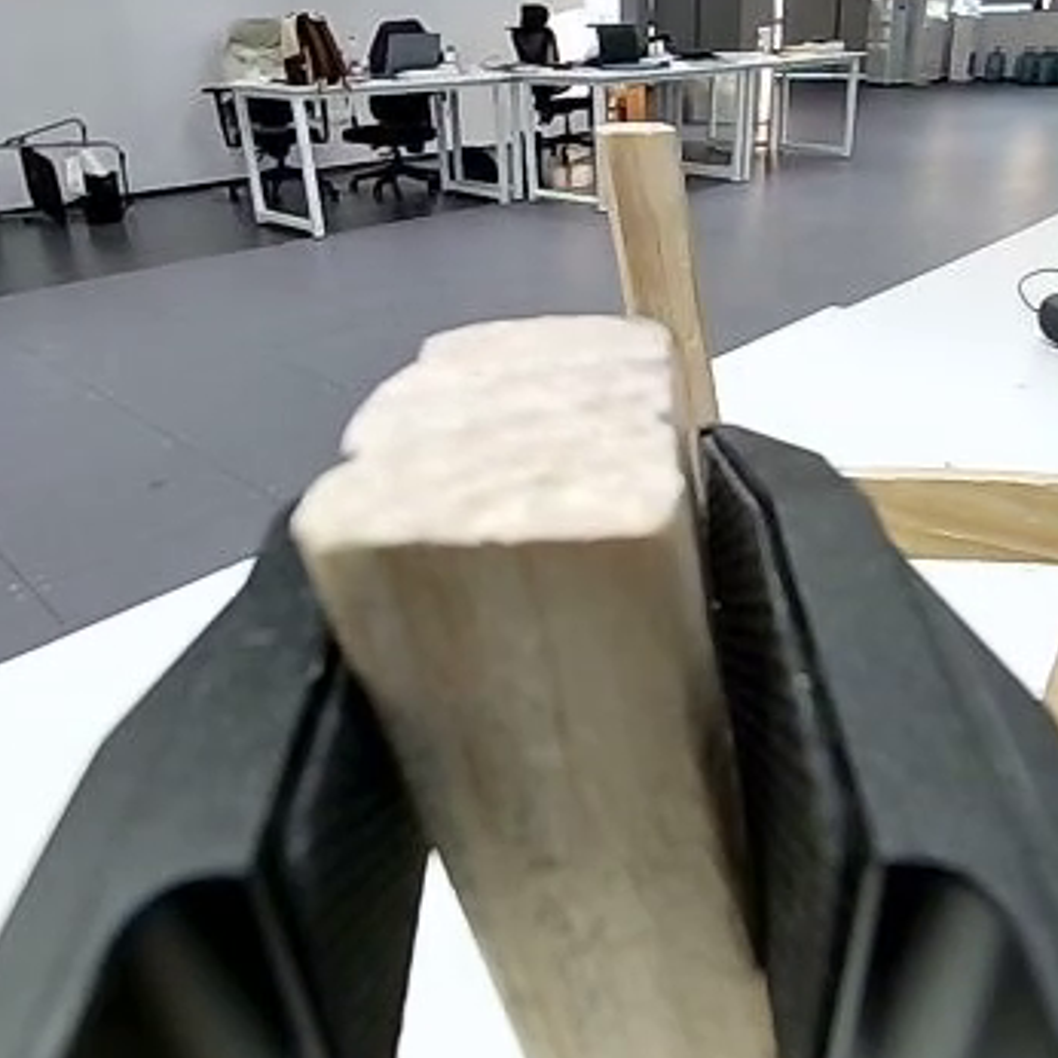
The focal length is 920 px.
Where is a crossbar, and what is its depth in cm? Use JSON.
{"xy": [992, 515], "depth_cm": 21.4}
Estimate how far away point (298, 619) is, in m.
0.065
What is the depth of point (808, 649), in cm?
6.0
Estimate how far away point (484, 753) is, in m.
0.066
